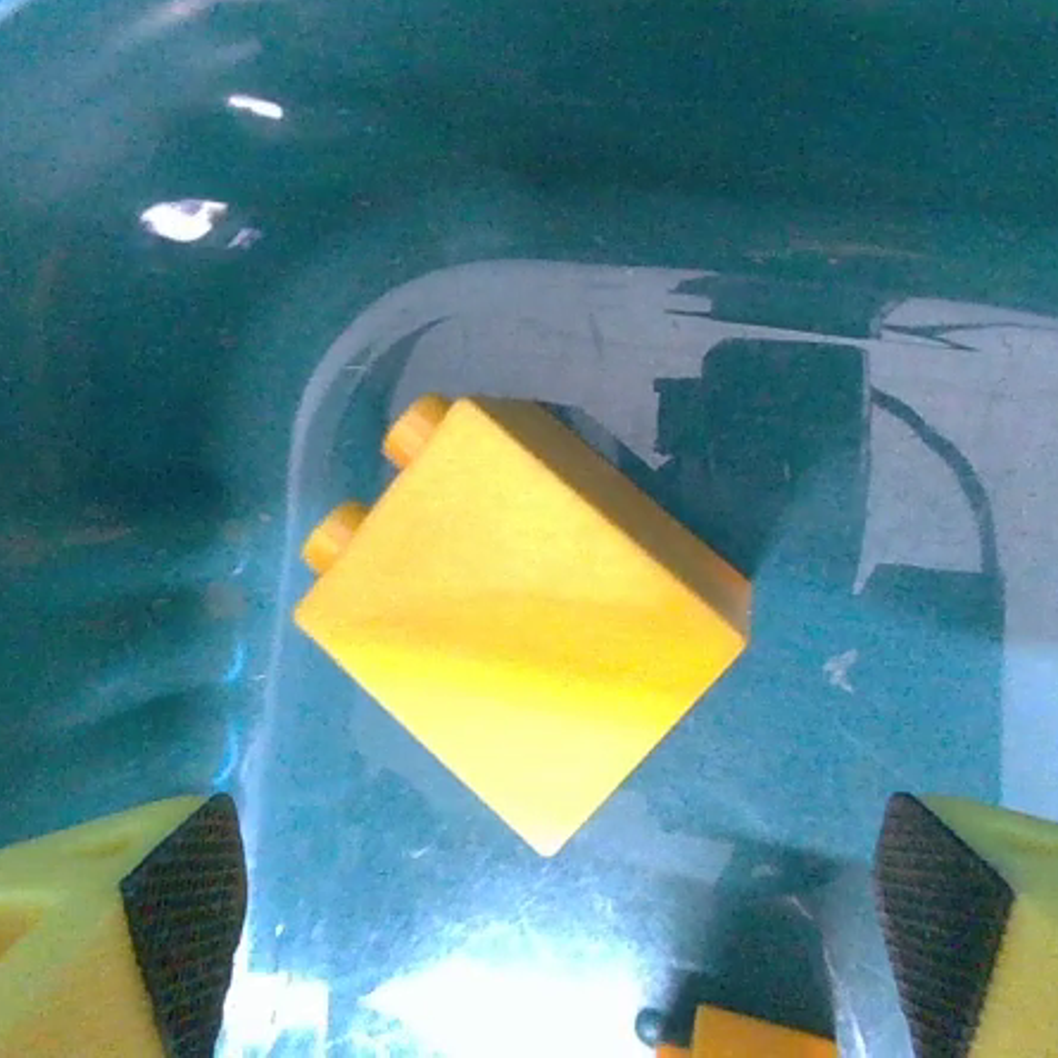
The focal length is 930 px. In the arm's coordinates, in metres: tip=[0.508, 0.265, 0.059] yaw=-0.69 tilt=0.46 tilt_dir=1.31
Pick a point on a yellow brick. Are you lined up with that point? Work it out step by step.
Yellow brick: at (519, 605)
Where the gripper would land: (569, 822)
Offset right in the picture ≈ -0.005 m
Offset up in the picture ≈ 0.023 m
Picture right, in the arm's axes = (cos(yaw), sin(yaw)) = (cos(-0.69), sin(-0.69)) = (0.771, -0.637)
Picture up, in the arm's axes = (-sin(yaw), cos(yaw)) = (0.637, 0.771)
Move = offset right × picture right + offset up × picture up = -0.005 × (0.771, -0.637) + 0.023 × (0.637, 0.771) = (0.011, 0.021) m
New position = tip + move = (0.508, 0.265) + (0.011, 0.021) = (0.519, 0.286) m
Length of the move = √(0.011² + 0.021²) = 0.024 m
Lined up (within 0.02 m)? 0.024 ≥ 0.02, so no
